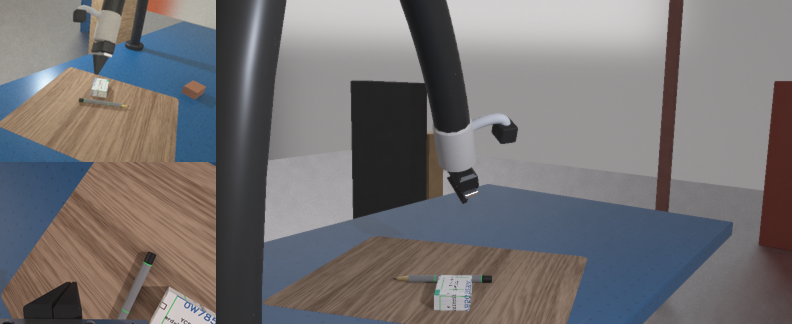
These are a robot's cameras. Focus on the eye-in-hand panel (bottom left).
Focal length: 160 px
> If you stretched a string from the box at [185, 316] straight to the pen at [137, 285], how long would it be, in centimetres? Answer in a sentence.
The direct distance between the box at [185, 316] and the pen at [137, 285] works out to 5.8 centimetres.
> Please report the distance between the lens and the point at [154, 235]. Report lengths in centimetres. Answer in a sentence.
Measured from the camera, the point at [154, 235] is 20.2 centimetres away.
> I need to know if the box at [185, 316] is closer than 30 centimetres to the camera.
yep
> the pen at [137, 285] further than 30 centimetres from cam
nope
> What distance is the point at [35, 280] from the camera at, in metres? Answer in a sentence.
From where the picture was taken, the point at [35, 280] is about 0.274 metres away.
